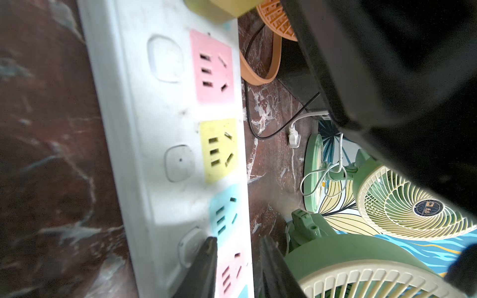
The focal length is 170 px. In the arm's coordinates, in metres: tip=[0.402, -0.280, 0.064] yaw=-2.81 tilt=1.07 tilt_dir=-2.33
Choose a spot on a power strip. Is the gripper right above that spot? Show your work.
Power strip: at (164, 59)
Going straight down, the gripper lands at: (216, 234)
Offset right in the image ≈ -0.034 m
Offset up in the image ≈ 0.087 m
Image right, in the arm's axes = (cos(yaw), sin(yaw)) = (cos(-2.81), sin(-2.81)) = (-0.946, -0.326)
Image up, in the arm's axes = (-sin(yaw), cos(yaw)) = (0.326, -0.946)
Move = offset right · image right + offset up · image up = -0.034 · (-0.946, -0.326) + 0.087 · (0.326, -0.946) = (0.061, -0.071) m
Goal = tip + move = (0.402, -0.280) + (0.061, -0.071) = (0.463, -0.351) m
Length of the move = √(0.061² + (-0.071)²) = 0.094 m
Lined up (within 0.02 m)? 0.094 ≥ 0.02, so no
